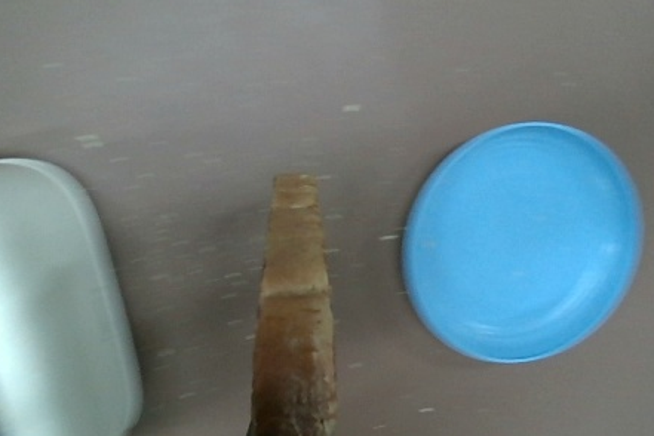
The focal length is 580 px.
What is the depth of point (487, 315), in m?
0.486
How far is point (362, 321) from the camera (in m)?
0.477
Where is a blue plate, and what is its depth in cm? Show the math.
Location: (522, 243)
Edge pixels: (522, 123), (522, 361)
Span in the image = 361 - 123 = 238 px
Physical span: about 19.8 cm
Distance from the camera = focal length * physical span / span in the image = 580 * 19.8 / 238 = 48.3 cm
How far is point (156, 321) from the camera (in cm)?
45.0
